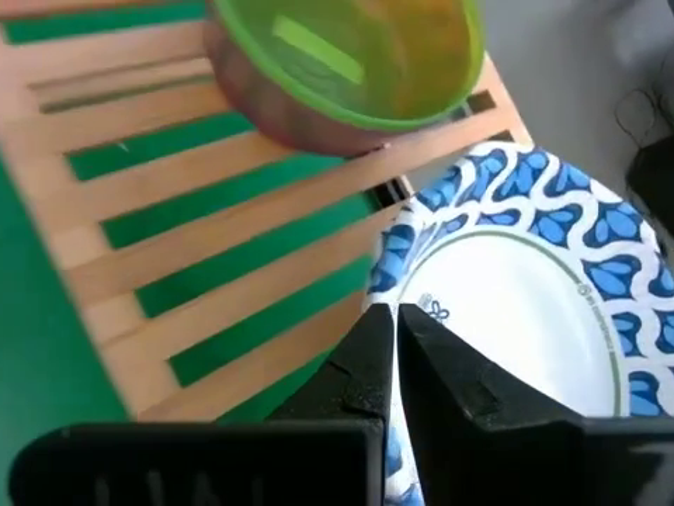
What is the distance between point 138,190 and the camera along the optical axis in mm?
168

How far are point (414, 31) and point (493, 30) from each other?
210.8 cm

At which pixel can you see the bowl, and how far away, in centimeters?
(348, 63), 19.9 centimeters

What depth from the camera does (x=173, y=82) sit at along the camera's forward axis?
0.186m

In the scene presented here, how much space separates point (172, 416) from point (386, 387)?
0.376 ft

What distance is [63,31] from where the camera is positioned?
334mm

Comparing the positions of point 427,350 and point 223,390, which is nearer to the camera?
point 427,350

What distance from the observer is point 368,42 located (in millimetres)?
201

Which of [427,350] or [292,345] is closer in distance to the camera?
[427,350]

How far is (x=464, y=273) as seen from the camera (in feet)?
0.569

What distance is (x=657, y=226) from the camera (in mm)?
2178

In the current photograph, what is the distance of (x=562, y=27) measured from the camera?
2.230 metres

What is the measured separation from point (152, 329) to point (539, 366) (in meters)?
0.146

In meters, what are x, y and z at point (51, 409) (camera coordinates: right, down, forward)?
(-0.172, 0.095, 0.283)

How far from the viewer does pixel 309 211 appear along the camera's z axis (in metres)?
0.194

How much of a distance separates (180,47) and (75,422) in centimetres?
24.2

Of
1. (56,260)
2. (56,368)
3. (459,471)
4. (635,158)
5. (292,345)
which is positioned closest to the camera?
(459,471)

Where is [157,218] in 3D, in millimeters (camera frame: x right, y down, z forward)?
(-127, -24, 332)
